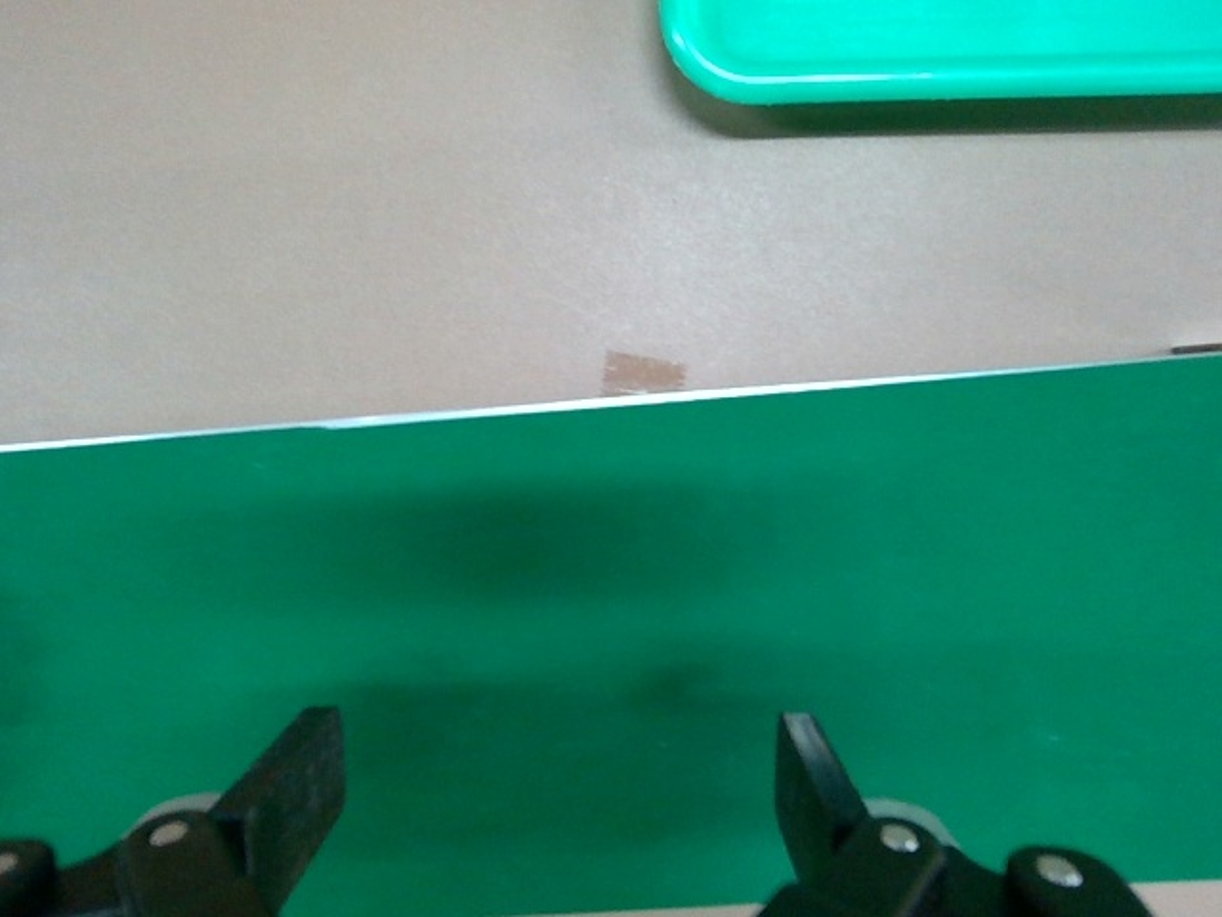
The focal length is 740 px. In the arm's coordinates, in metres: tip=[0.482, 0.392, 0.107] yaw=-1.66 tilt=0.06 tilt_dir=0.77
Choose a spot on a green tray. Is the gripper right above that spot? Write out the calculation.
Green tray: at (757, 52)
Going straight down, the gripper lands at: (583, 662)
Offset right in the picture ≈ 0.058 m
Offset up in the picture ≈ 0.192 m
Picture right, in the arm's axes = (cos(yaw), sin(yaw)) = (cos(-1.66), sin(-1.66)) = (-0.089, -0.996)
Picture up, in the arm's axes = (-sin(yaw), cos(yaw)) = (0.996, -0.089)
Move = offset right × picture right + offset up × picture up = 0.058 × (-0.089, -0.996) + 0.192 × (0.996, -0.089) = (0.186, -0.075) m
Goal = tip + move = (0.482, 0.392) + (0.186, -0.075) = (0.668, 0.317) m
Length of the move = √(0.186² + (-0.075)²) = 0.201 m
Lined up (within 0.02 m)? 0.201 ≥ 0.02, so no
